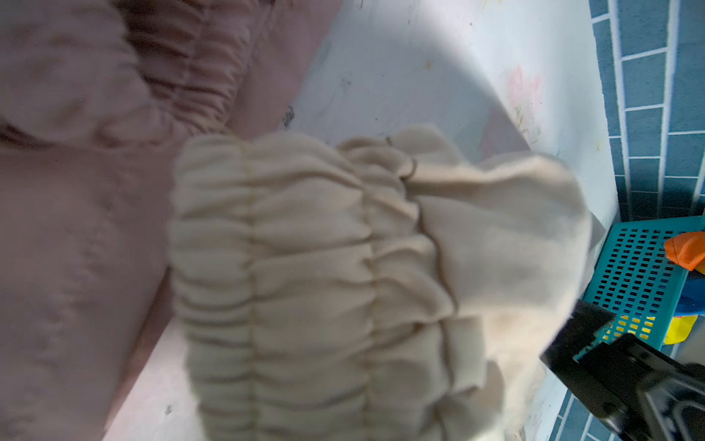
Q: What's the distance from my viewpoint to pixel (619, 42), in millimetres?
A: 286 millimetres.
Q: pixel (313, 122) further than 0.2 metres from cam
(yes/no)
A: No.
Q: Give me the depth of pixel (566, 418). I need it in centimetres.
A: 63.3 centimetres.
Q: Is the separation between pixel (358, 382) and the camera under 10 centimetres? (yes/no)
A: Yes.
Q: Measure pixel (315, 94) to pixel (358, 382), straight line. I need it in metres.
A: 0.106 metres.
